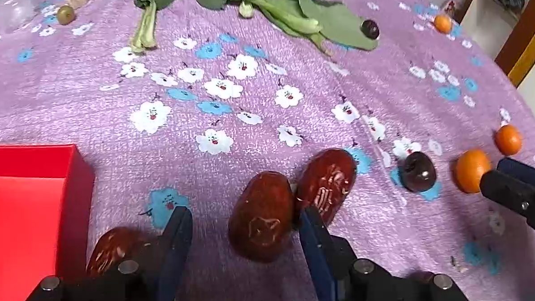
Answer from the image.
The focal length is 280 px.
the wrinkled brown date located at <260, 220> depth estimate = 12.3cm
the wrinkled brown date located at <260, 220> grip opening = 2.9cm
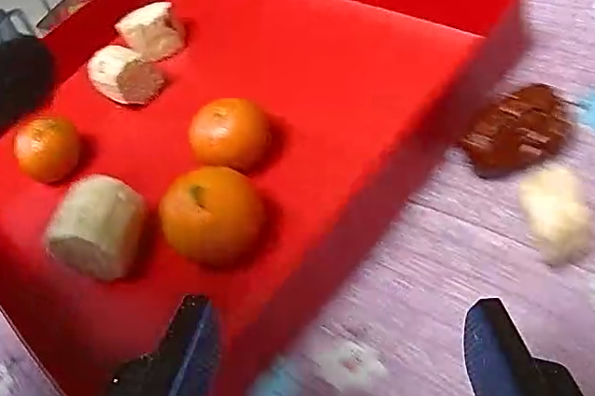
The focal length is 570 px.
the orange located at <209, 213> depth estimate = 19.4cm
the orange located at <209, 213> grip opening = 3.6cm
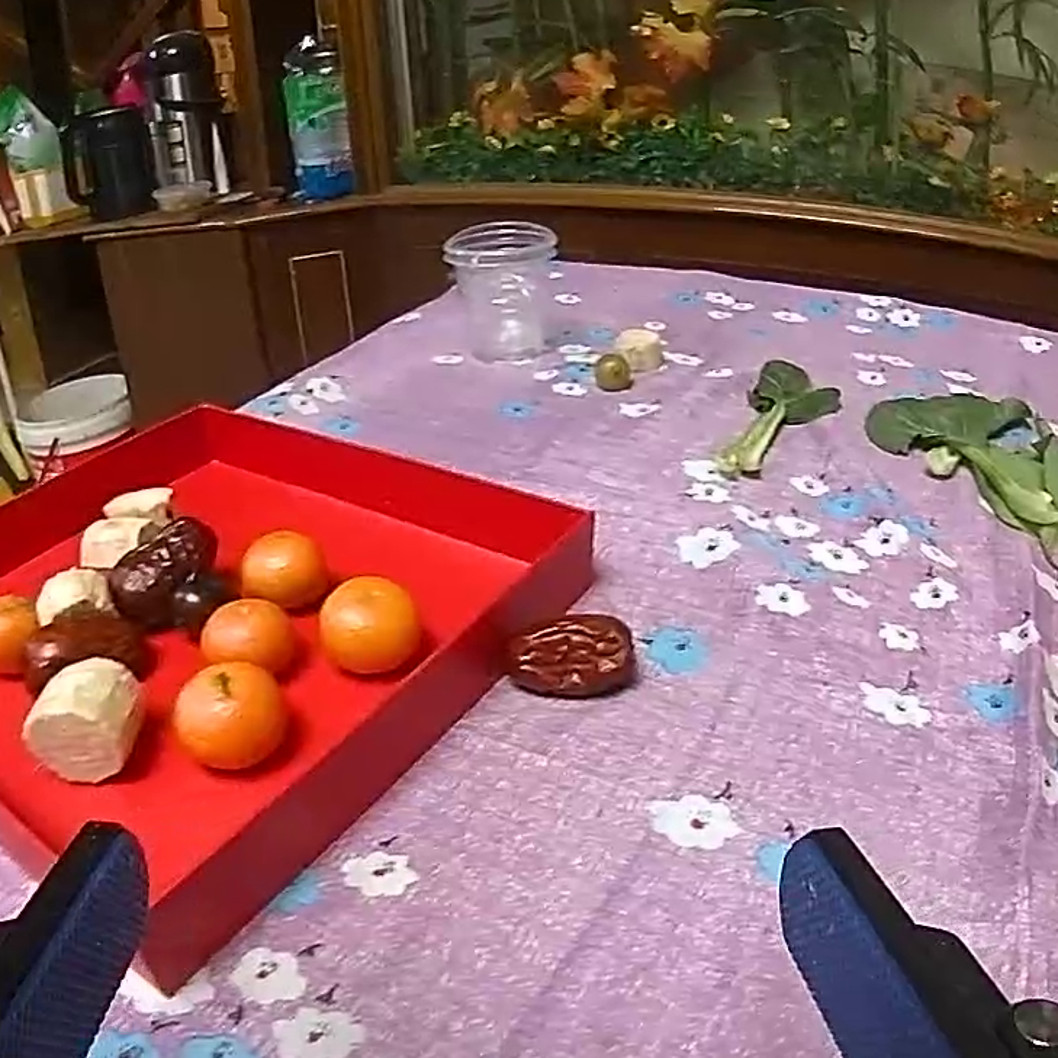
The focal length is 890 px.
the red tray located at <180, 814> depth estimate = 26.6cm
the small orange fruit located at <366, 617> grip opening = 3.5cm
